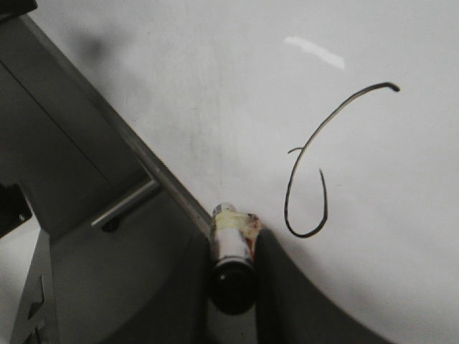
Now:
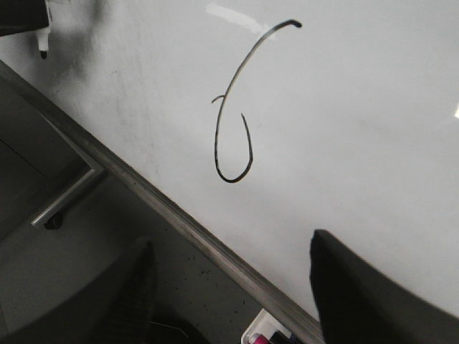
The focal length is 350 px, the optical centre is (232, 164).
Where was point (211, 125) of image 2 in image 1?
[284, 174]
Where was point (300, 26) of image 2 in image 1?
[397, 90]
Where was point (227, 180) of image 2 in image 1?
[296, 234]
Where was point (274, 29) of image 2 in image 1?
[367, 90]
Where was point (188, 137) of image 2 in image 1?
[259, 183]
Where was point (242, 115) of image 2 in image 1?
[320, 170]
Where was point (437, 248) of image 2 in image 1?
out of view
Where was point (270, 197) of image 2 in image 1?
[342, 262]
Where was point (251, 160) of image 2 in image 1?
[325, 218]
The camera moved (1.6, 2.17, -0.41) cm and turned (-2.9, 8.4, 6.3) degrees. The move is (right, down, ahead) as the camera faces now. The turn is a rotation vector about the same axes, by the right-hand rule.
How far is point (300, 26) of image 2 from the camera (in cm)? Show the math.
Same point in image 1: (397, 90)
Lens distortion: small
Corrected for the turn = (397, 90) rotated by (2.9, -8.4, -6.3) degrees = (330, 62)
Parallax in y = 62 − 26 = 36 px
Pixels from centre = 62 − 164 = -102 px
Depth = (focal length × move down − pixels from centre × move ahead) ÷ parallax = (350 × 2.17 − (-102) × (-0.41)) ÷ 36 = (759.5 − 41.82) ÷ 36 = 717.68 ÷ 36 = 19.9 cm
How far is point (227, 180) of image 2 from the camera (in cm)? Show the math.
Same point in image 1: (296, 234)
Lens distortion: small
Corrected for the turn = (296, 234) rotated by (2.9, -8.4, -6.3) degrees = (250, 210)
Parallax in y = 210 − 180 = 30 px
Pixels from centre = 210 − 164 = 46 px
Depth = (focal length × move down − pixels from centre × move ahead) ÷ parallax = (350 × 2.17 − 46 × (-0.41)) ÷ 30 = (759.5 − (-18.86)) ÷ 30 = 778.36 ÷ 30 = 25.9 cm
